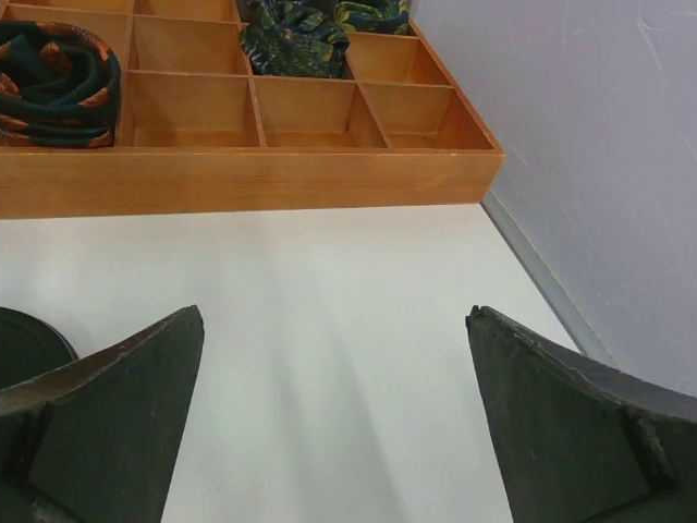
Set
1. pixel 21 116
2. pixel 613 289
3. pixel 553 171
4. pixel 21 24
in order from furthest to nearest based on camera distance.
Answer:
1. pixel 553 171
2. pixel 613 289
3. pixel 21 24
4. pixel 21 116

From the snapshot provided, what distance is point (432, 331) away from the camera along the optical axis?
0.934ft

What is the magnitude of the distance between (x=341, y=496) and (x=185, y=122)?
27.5 centimetres

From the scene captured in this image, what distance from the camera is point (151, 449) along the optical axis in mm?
108

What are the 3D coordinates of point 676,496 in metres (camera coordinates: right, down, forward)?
(0.042, 0.030, 0.061)

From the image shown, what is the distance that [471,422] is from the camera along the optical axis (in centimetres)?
25.2

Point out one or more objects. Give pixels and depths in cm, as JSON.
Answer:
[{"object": "grey wall", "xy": [664, 163], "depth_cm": 30.5}]

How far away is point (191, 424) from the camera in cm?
22.0

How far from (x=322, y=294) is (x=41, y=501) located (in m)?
0.220

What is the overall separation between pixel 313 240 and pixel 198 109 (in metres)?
0.132

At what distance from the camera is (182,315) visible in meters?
0.132

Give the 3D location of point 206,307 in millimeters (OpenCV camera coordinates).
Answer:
(-80, 26, 263)

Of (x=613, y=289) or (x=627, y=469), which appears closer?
(x=627, y=469)

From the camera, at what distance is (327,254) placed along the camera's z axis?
1.011 ft

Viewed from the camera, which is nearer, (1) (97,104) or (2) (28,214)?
(1) (97,104)

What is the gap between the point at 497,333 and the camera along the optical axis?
125 mm

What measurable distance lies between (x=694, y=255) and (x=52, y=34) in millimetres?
414

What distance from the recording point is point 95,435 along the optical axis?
8.3cm
